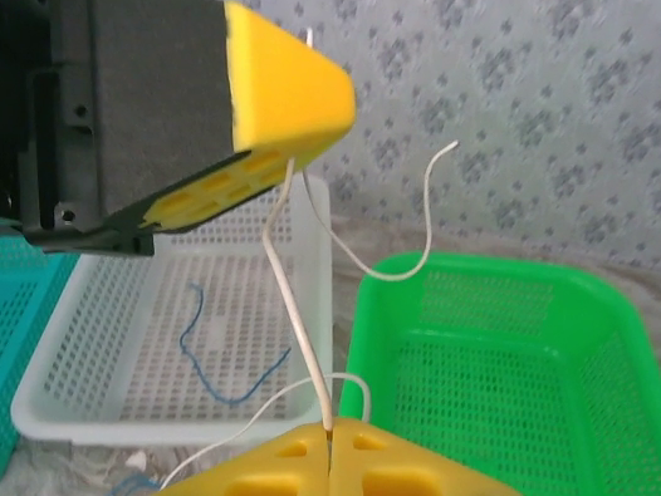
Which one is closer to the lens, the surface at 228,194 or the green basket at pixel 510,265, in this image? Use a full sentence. Depth-wise, of the surface at 228,194 and the green basket at pixel 510,265, the nearer is the surface at 228,194.
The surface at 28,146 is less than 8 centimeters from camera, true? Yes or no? no
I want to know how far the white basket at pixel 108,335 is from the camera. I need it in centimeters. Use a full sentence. Relative to the camera, the white basket at pixel 108,335 sits at a depth of 51.7 centimeters.
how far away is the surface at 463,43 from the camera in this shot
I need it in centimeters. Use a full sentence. The surface at 463,43 has a depth from the camera of 54.7 centimeters.
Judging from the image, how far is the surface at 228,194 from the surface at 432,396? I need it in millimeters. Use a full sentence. The surface at 432,396 lies at a distance from the surface at 228,194 of about 423 millimeters.
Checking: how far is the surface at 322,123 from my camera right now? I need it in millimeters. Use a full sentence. From the viewpoint of this photo, the surface at 322,123 is 123 millimeters away.
